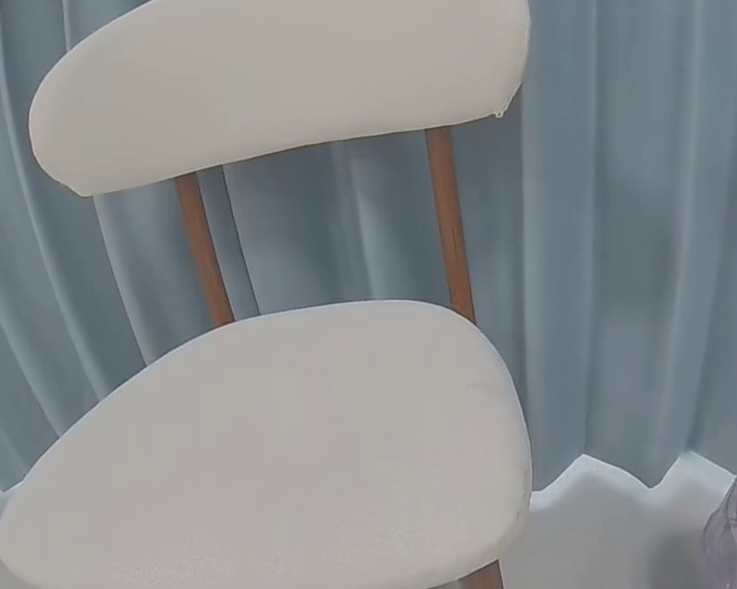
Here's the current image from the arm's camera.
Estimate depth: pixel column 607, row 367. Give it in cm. 68.7cm
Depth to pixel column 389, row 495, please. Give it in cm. 24.5cm
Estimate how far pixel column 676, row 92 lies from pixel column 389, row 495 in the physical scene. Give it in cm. 55.4cm
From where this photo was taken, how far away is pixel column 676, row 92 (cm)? 48.8cm
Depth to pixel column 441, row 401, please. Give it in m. 0.315m
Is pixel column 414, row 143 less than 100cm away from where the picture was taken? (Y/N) Y
